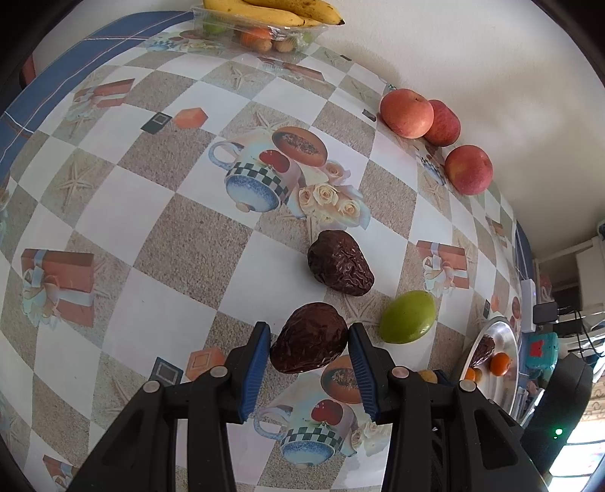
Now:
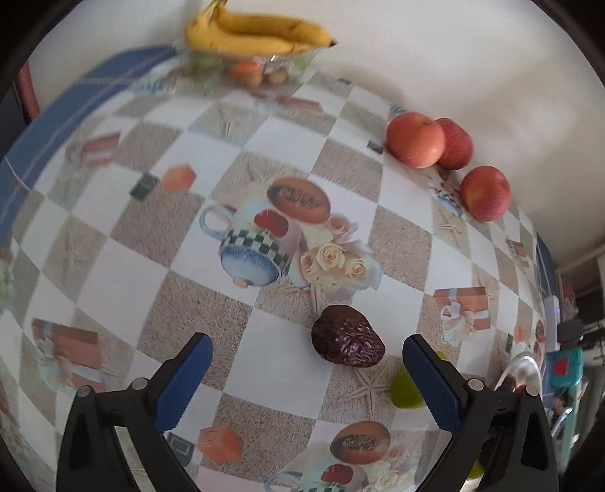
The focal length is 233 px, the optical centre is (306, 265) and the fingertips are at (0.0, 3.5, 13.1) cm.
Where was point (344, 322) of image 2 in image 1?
[339, 241]
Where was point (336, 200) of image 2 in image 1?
[332, 150]
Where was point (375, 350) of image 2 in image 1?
[366, 276]
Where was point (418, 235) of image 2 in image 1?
[404, 191]
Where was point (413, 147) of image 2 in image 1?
[403, 118]
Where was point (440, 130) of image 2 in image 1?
[431, 108]
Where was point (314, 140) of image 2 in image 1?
[315, 101]
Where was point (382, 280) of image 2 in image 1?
[370, 222]
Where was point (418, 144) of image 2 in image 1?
[408, 116]
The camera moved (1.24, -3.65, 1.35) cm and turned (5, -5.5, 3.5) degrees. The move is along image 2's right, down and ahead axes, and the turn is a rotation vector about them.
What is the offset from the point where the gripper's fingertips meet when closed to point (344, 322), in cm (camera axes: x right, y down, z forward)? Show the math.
Match in image 1: (339, 241)
Lens distortion: small
Corrected for the turn = (339, 241) rotated by (-5, 5.5, -3.5) degrees = (361, 258)
Disparity in y = 258 − 322 = -64 px
Pixels from centre = 258 − 265 = -7 px
Depth = (focal length × move down − pixels from centre × move ahead) / disparity = (233 × (-3.65) − (-7) × 1.35) / (-64) = (-850.45 − (-9.45)) / (-64) = -841 / (-64) = 13.1 cm
Right of the camera = (x − centre x) × depth / focal length = (344 − 306) × 13.1 / 233 = 2.1 cm
Down from the camera = (y − centre y) × depth / focal length = (322 − 265) × 13.1 / 233 = 3.2 cm
From the fingertips = (right, down, depth) − fingertips = (2.1, 3.2, 13.1) − (0.0, 3.5, 13.1) = (2.1, -0.3, 0.0) cm
Between the fingers? maybe
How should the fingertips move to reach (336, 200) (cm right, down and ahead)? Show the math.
Match in image 1: (332, 150)
Lens distortion: too large to triangulate
Estimated depth ≈ 19.0 cm
Right of the camera ≈ 2.6 cm
Down from the camera ≈ -5.6 cm
From the fingertips = (right, down, depth) − fingertips = (2.6, -5.6, 19.0) − (0.0, 3.5, 13.1) = (2.6, -9.1, 5.9) cm
Between the fingers? no
